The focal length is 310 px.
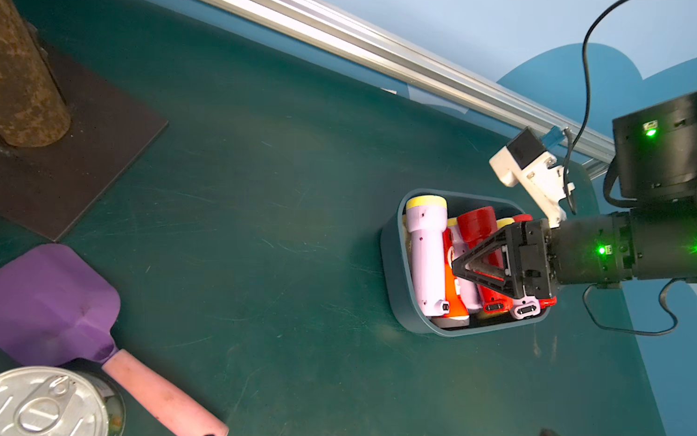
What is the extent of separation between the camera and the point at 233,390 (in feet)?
0.904

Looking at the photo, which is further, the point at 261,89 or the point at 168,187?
the point at 261,89

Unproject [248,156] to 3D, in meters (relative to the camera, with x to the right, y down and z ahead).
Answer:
(-0.108, -0.060, 0.366)

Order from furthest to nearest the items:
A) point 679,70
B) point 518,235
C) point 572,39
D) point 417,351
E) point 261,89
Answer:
point 679,70 → point 572,39 → point 261,89 → point 417,351 → point 518,235

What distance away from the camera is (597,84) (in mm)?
544

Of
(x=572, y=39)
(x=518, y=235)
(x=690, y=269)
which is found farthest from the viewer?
(x=572, y=39)

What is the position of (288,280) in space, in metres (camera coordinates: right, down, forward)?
(-0.061, 0.063, 0.331)

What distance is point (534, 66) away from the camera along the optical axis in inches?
19.92

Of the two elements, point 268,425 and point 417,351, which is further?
point 417,351

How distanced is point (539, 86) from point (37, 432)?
27.86 inches

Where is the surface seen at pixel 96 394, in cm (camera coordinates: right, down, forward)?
(-15.4, 10.3, 19.8)

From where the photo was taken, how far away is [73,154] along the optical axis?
0.978 feet

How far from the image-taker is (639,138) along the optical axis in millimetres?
206

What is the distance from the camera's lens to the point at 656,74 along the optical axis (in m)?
0.532

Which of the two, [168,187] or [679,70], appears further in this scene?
[679,70]

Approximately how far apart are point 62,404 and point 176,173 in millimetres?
197

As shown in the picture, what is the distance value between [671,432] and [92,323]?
0.905m

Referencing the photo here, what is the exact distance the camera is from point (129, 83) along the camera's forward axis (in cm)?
34.4

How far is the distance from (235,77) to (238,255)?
0.202 m

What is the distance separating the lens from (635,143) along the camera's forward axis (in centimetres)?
20.9

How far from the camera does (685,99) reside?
191 millimetres

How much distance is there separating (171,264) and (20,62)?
15.5 cm

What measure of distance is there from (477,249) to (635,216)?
0.126m
